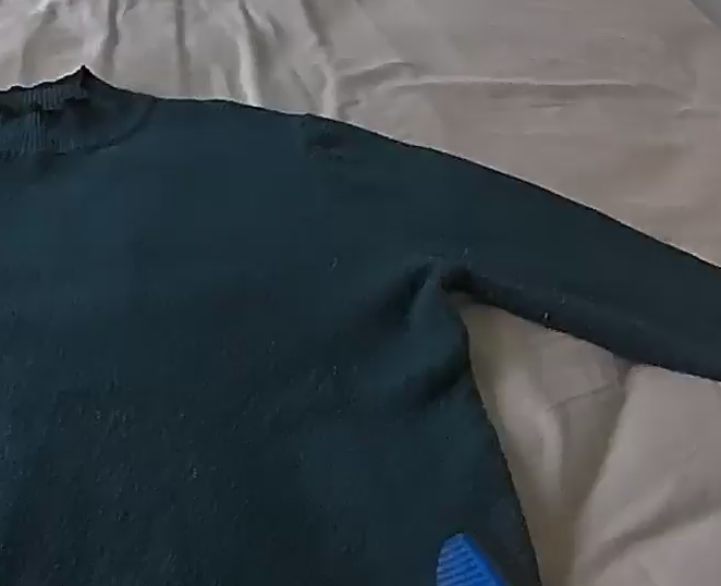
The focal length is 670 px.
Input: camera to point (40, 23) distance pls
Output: around 0.560 metres
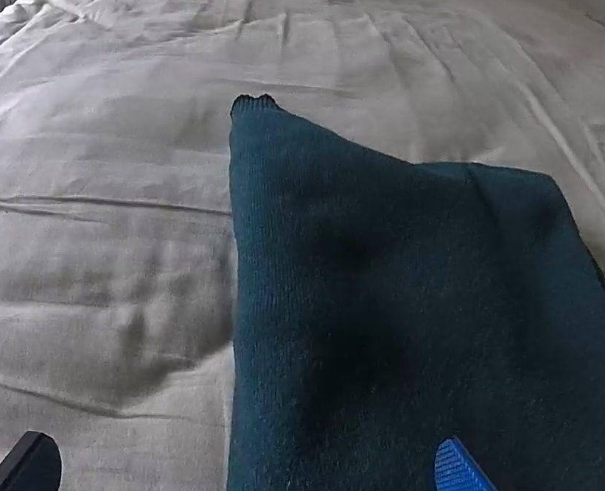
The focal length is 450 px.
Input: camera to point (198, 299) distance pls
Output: around 0.259 metres
